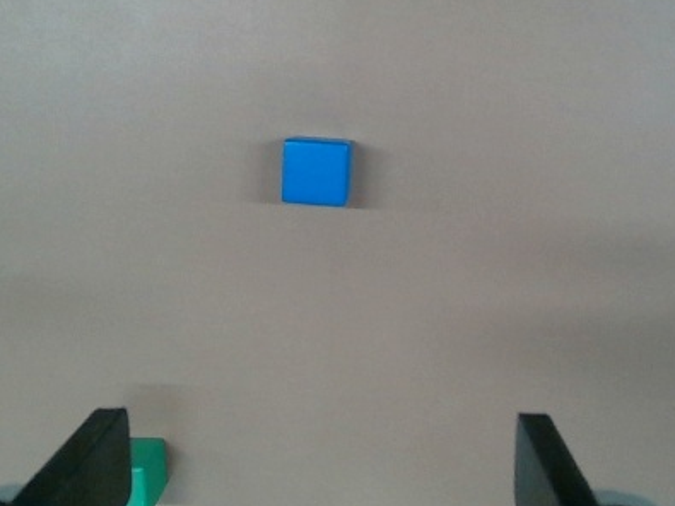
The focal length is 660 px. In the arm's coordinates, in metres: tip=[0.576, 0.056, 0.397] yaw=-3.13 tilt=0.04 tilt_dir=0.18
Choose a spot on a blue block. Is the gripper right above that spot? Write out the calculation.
Blue block: at (313, 161)
Spot straight below the gripper: (376, 200)
Gap right in the picture ~ -0.048 m
Gap up in the picture ~ 0.038 m
Picture right, in the arm's axes = (cos(yaw), sin(yaw)) = (cos(-3.13), sin(-3.13)) = (-1.000, -0.012)
Picture up, in the arm's axes = (-sin(yaw), cos(yaw)) = (0.012, -1.000)
Move = gap right * picture right + gap up * picture up = -0.048 * (-1.000, -0.012) + 0.038 * (0.012, -1.000) = (0.048, -0.037) m
Target = tip + move = (0.576, 0.056) + (0.048, -0.037) = (0.624, 0.019) m
Length of the move = sqrt(0.048**2 + (-0.037)**2) = 0.061 m
Lined up (within 0.02 m)? 0.061 >= 0.02, so no
